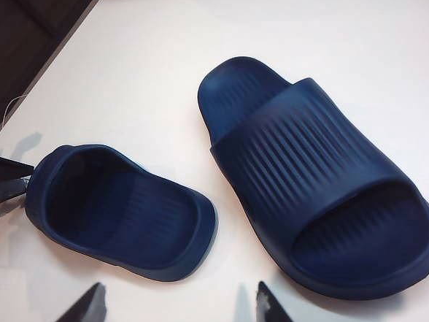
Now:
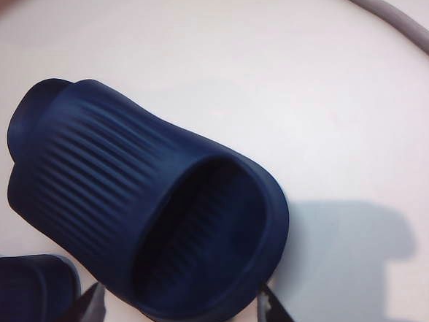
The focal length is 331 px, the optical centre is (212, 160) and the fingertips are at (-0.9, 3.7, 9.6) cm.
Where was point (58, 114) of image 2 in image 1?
[284, 104]
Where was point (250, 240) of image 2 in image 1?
[408, 252]
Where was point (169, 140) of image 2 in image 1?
[363, 154]
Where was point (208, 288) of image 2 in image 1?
[357, 271]
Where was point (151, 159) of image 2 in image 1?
[344, 163]
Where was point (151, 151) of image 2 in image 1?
[345, 157]
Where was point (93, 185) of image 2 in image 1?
[291, 166]
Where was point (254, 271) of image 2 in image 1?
[405, 275]
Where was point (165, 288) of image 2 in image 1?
[314, 256]
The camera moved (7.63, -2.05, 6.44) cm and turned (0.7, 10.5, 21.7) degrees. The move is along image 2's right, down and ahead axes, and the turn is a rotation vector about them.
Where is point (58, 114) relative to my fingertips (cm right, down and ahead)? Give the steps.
In image 1: (284, 104)
Lens distortion: small
Corrected for the turn = (284, 104) rotated by (-0.7, -10.5, -21.7) degrees = (199, 98)
Parallax in x = 199 - 58 = 141 px
Pixels from centre = 199 - 212 = -13 px
Depth = (focal length * move right - pixels from centre * move ahead) / parallax = (331 * 7.63 - (-13) * 6.44) / 141 = (2525.53 - (-83.72)) / 141 = 2609.25 / 141 = 18.5 cm
Right of the camera = (x - centre x) * depth / focal length = (58 - 212) * 18.5 / 331 = -8.6 cm
Down from the camera = (y - centre y) * depth / focal length = (114 - 160) * 18.5 / 331 = -2.6 cm
Offset = (right, down, depth) - fingertips = (-8.6, -2.6, 18.5) - (-0.9, 3.7, 9.6) = (-7.7, -6.3, 8.9) cm
Between the fingers? no
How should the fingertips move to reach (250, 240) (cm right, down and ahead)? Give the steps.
In image 1: (408, 252)
Lens distortion: small
Corrected for the turn = (408, 252) rotated by (-0.7, -10.5, -21.7) degrees = (353, 186)
Parallax in x = 353 - 250 = 103 px
Pixels from centre = 353 - 212 = 141 px
Depth = (focal length * move right - pixels from centre * move ahead) / parallax = (331 * 7.63 - 141 * 6.44) / 103 = (2525.53 - 908.04) / 103 = 1617.49 / 103 = 15.7 cm
Right of the camera = (x - centre x) * depth / focal length = (250 - 212) * 15.7 / 331 = 1.8 cm
Down from the camera = (y - centre y) * depth / focal length = (240 - 160) * 15.7 / 331 = 3.8 cm
Offset = (right, down, depth) - fingertips = (1.8, 3.8, 15.7) - (-0.9, 3.7, 9.6) = (2.7, 0.1, 6.1) cm
Between the fingers? no
